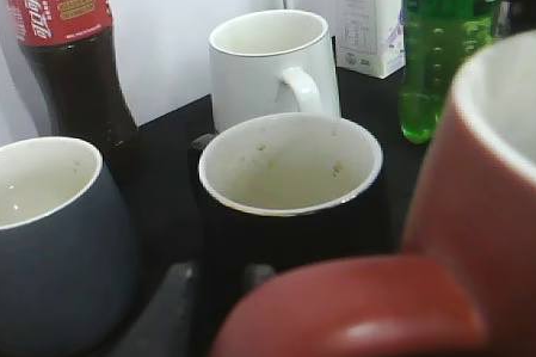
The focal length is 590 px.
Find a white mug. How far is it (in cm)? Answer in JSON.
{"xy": [272, 62], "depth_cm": 35.7}
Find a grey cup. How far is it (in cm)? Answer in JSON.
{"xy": [41, 242], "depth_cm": 25.0}
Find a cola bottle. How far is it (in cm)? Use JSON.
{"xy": [69, 39], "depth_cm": 34.8}
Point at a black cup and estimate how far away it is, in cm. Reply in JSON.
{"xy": [290, 194], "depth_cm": 29.8}
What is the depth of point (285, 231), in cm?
22.8
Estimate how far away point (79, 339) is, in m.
0.27
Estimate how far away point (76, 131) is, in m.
0.38
